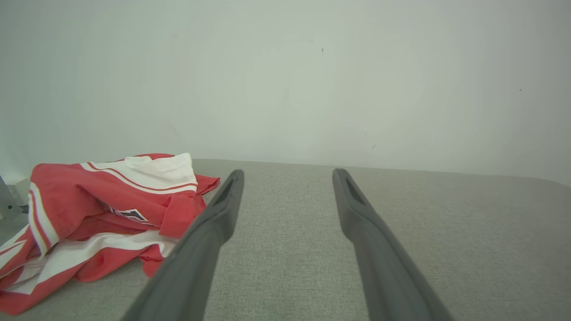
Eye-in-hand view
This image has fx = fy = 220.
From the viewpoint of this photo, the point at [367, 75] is 555mm away.
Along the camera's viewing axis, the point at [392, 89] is 569mm out.
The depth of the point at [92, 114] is 592mm.
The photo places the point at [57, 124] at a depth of 603mm.
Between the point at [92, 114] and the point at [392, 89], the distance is 838mm.
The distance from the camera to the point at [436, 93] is 572mm.
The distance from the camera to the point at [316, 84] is 565mm.
